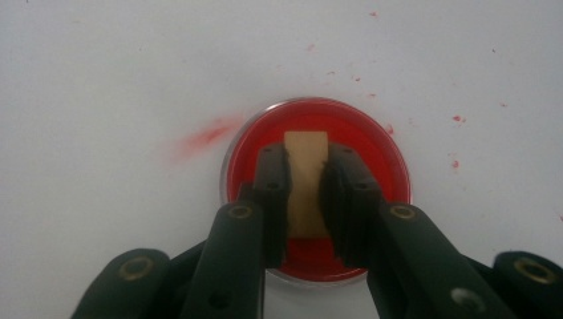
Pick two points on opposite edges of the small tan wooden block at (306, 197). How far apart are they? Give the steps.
Physical span ≈ 3.6 cm
Edge pixels: (306, 132), (306, 237)
Apparent span = 237 - 132 = 105 px
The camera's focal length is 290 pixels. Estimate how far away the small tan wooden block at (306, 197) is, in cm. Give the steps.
Depth = focal length · physical span / apparent span = 290 · 3.6 / 105 = 9.9 cm
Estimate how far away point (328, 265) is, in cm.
11.0
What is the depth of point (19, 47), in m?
0.137
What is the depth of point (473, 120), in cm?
15.3
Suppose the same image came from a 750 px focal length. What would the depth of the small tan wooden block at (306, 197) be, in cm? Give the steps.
Depth = focal length · physical span / apparent span = 750 · 3.6 / 105 = 25.7 cm
